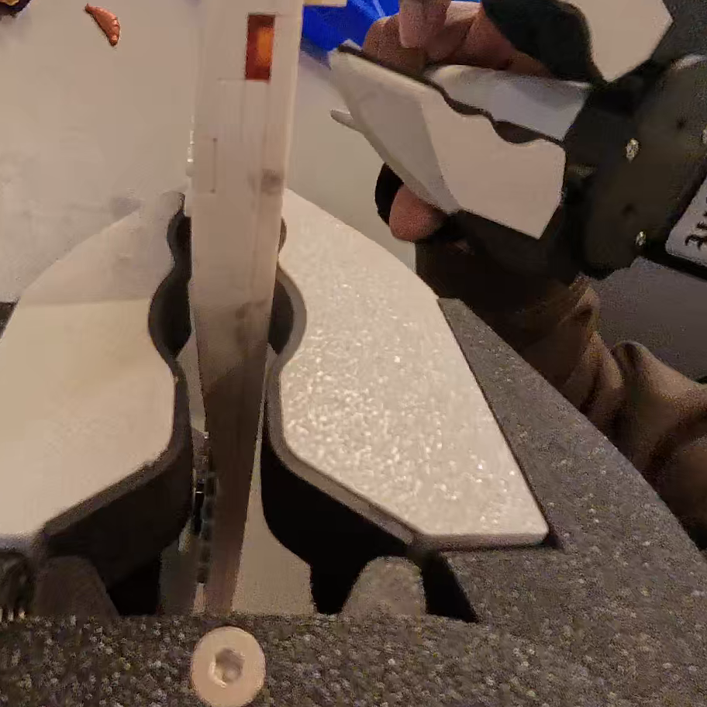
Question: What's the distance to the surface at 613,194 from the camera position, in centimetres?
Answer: 20.8 centimetres.

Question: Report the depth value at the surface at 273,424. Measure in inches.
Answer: 3.0 inches.

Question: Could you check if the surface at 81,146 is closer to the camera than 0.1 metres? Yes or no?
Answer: No.

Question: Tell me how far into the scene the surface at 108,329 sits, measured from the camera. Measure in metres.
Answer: 0.084 metres.

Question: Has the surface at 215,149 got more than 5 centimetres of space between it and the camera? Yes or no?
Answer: Yes.

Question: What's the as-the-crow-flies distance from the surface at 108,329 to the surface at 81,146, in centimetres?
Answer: 15.5 centimetres.

